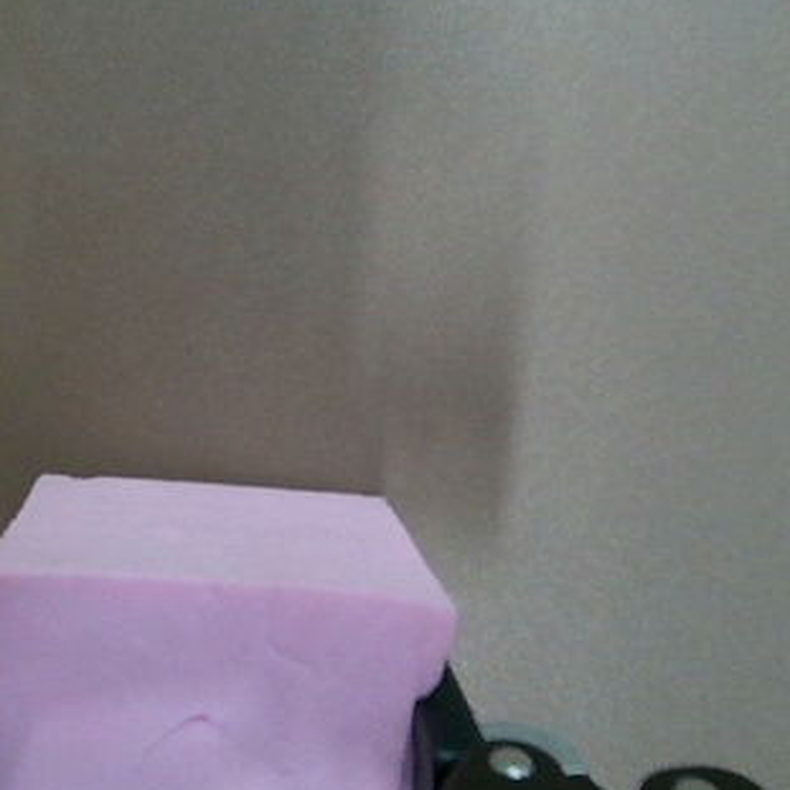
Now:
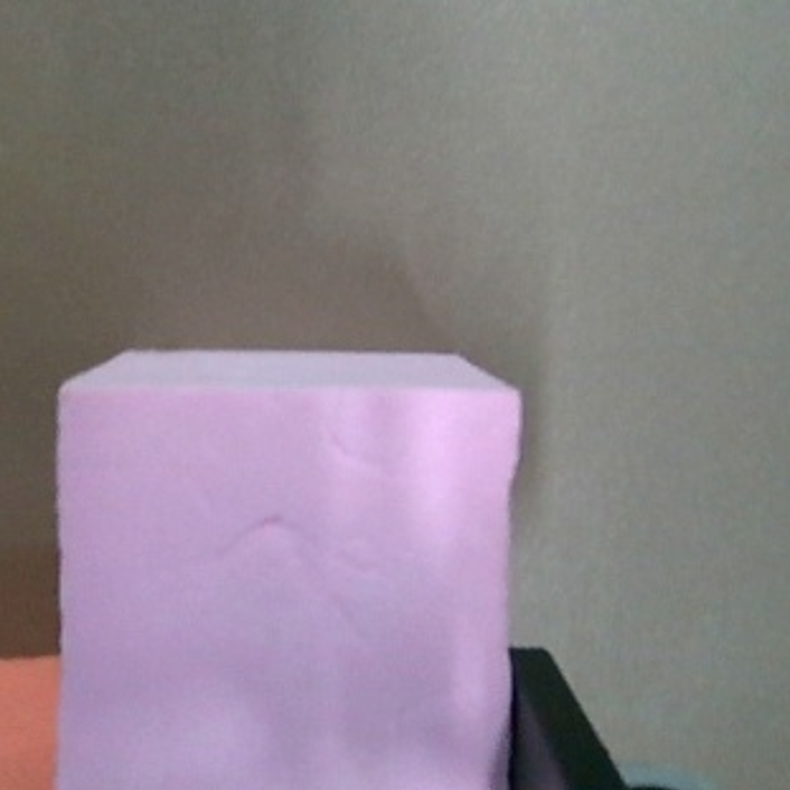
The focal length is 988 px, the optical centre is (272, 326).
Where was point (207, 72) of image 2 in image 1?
[125, 215]
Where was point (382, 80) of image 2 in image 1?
[299, 236]
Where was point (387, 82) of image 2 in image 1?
[304, 239]
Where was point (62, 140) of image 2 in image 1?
out of view
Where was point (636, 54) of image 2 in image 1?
[556, 229]
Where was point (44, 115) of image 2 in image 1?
out of view
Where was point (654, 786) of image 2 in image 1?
on the gripper
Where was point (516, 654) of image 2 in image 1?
on the gripper
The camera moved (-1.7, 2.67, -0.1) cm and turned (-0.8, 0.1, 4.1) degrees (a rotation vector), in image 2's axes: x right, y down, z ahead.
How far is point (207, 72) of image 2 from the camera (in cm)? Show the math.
Match in image 1: (125, 215)
Lens distortion: small
With the camera's turn undone = (125, 215) rotated by (0.8, -0.1, -4.1) degrees = (115, 212)
Shift in y = 212 − 72 = 140 px
Pixels from centre = 212 − 326 = -114 px
Depth = (focal length × move down − pixels from centre × move ahead) ÷ shift = (988 × 2.67 − (-114) × (-0.1)) ÷ 140 = (2637.96 − 11.4) ÷ 140 = 2626.56 ÷ 140 = 18.8 cm
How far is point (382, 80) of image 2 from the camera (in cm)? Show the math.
Match in image 1: (299, 236)
Lens distortion: small
With the camera's turn undone = (299, 236) rotated by (0.8, -0.1, -4.1) degrees = (290, 220)
Shift in y = 220 − 80 = 140 px
Pixels from centre = 220 − 326 = -106 px
Depth = (focal length × move down − pixels from centre × move ahead) ÷ shift = (988 × 2.67 − (-106) × (-0.1)) ÷ 140 = (2637.96 − 10.6) ÷ 140 = 2627.36 ÷ 140 = 18.8 cm
